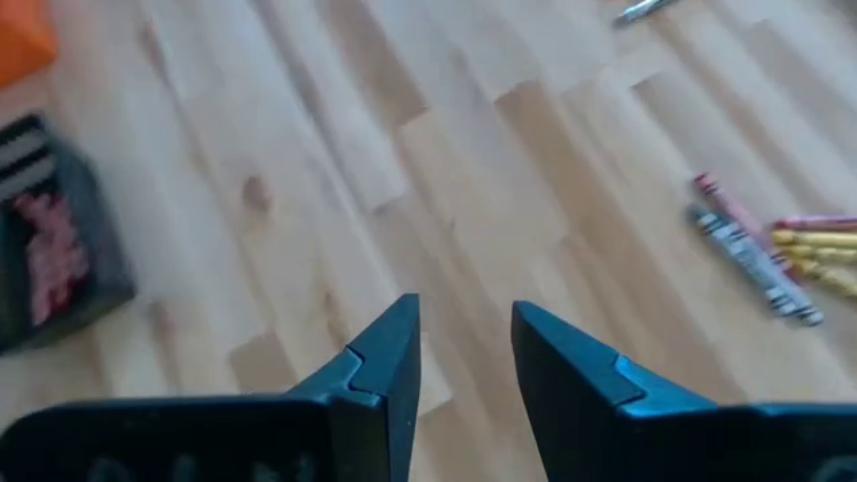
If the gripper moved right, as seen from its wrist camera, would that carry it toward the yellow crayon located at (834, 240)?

yes

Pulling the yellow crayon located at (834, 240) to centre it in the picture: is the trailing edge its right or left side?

right

